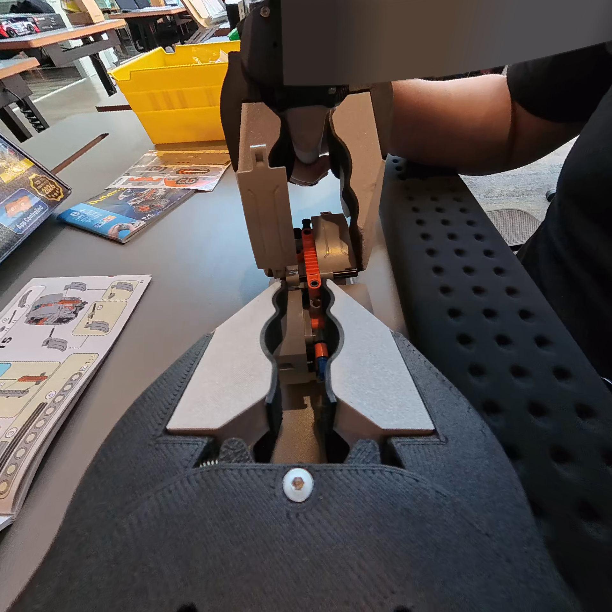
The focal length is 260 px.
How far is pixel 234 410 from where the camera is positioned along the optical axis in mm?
68

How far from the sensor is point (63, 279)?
0.26 m

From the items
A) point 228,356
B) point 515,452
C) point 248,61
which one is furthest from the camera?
point 248,61

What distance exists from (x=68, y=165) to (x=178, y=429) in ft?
1.95

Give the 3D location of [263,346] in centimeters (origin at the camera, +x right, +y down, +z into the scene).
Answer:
(-1.5, 1.4, 8.9)

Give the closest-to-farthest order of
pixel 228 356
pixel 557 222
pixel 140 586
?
pixel 140 586 < pixel 228 356 < pixel 557 222

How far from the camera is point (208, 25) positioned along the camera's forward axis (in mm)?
936

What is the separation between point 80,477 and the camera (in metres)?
0.15

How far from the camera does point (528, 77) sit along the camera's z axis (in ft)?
0.83

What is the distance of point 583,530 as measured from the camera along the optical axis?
0.11 meters

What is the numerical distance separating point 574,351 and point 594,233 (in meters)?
0.10

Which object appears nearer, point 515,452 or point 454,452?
point 454,452

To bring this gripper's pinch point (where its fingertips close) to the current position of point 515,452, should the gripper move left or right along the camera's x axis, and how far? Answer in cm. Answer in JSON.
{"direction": "right", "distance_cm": 10.4}

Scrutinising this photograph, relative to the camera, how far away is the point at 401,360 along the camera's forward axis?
0.272 ft

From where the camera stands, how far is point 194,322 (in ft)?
0.71

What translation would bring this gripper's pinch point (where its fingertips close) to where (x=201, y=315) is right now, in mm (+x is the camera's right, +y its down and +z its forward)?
(-89, 22, 67)

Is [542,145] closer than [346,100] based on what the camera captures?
No

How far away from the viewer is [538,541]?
46mm

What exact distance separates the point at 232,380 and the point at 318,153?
191 mm

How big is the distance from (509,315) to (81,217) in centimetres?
45.9

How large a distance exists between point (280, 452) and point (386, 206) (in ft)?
0.84

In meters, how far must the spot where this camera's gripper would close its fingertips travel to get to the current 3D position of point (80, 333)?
0.20

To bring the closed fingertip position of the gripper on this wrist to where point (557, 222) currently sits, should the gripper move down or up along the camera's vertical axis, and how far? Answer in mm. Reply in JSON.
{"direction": "up", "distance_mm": 59}

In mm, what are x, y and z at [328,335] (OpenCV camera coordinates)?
(10, 13, 108)

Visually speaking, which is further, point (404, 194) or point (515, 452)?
point (404, 194)

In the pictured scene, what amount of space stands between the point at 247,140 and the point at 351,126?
0.06m

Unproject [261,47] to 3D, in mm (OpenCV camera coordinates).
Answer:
(-26, -150, 149)
